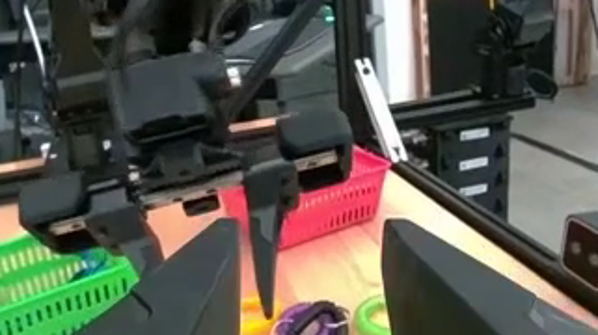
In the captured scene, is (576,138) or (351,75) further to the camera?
(576,138)

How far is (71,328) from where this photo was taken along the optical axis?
0.466 metres

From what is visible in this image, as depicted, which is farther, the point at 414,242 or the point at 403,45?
the point at 403,45

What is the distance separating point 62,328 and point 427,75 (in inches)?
132.53

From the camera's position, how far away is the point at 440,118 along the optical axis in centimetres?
93.0

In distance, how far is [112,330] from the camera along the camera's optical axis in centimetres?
6.5

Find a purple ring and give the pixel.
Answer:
(323, 330)

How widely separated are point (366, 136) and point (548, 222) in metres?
1.742

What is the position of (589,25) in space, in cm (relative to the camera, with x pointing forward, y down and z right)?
(378.9, -87.5, 176.8)

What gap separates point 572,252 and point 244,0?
0.340m

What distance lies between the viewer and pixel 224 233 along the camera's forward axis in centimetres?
9.6

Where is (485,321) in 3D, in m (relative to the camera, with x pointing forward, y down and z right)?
(0.071, 0.017, 0.021)

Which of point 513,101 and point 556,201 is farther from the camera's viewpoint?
point 556,201

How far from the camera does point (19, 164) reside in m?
0.883

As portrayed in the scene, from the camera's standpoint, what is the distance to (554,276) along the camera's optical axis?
52.5 cm

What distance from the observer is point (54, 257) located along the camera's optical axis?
21.31 inches

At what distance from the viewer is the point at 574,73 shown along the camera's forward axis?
3.865 meters

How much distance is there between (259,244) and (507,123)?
71.2 centimetres
